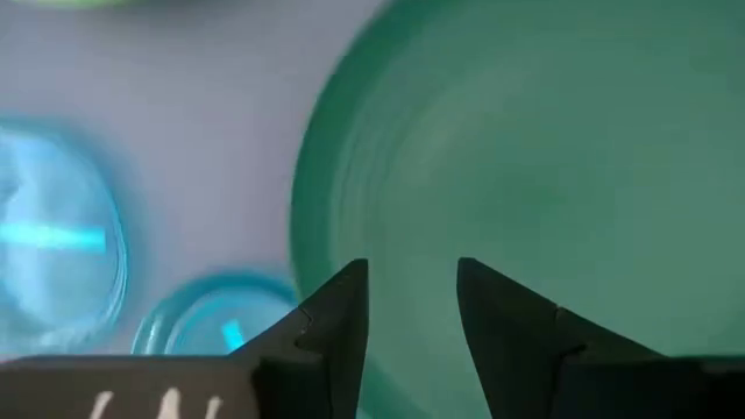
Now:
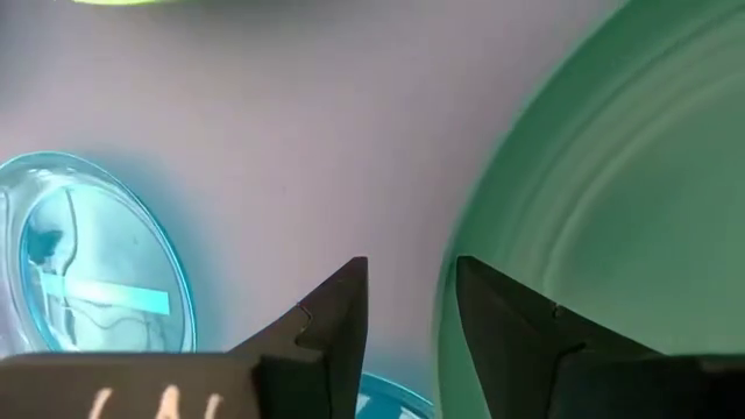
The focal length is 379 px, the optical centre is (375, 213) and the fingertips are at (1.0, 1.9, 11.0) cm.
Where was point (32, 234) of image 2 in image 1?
out of view
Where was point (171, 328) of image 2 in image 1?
[106, 261]
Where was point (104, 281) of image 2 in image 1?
[50, 225]
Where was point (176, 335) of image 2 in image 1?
[110, 267]
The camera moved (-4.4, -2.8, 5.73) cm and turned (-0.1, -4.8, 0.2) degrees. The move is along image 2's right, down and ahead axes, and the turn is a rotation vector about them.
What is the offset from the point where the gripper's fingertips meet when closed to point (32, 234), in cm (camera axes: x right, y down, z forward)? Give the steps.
Match in image 1: out of view, so can't triangulate
Depth: about 21.0 cm
Right of the camera: about -19.4 cm
Down from the camera: about 1.2 cm
Offset = (right, down, depth) - fingertips = (-19.4, 1.2, 21.0) - (1.0, 1.9, 11.0) = (-20.4, -0.7, 10.0) cm
If I closed now, would that point be between the fingertips? no
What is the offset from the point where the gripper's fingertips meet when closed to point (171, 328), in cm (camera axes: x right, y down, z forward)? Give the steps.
Match in image 1: (106, 261)
Lens distortion: small
Corrected for the turn = (106, 261) rotated by (0.1, 4.8, -0.2) degrees = (151, 259)
Shift in y = 259 - 328 = -69 px
Pixels from centre = 259 - 213 = 46 px
Depth = (focal length * move down - pixels from centre * move ahead) / shift = (379 * (-2.8) - 46 * 5.73) / (-69) = (-1061.2 - 263.58) / (-69) = -1324.78 / (-69) = 19.2 cm
Right of the camera: about -10.5 cm
Down from the camera: about 5.9 cm
Offset = (right, down, depth) - fingertips = (-10.5, 5.9, 19.2) - (1.0, 1.9, 11.0) = (-11.5, 4.0, 8.2) cm
If I closed now, would that point be between the fingertips? no
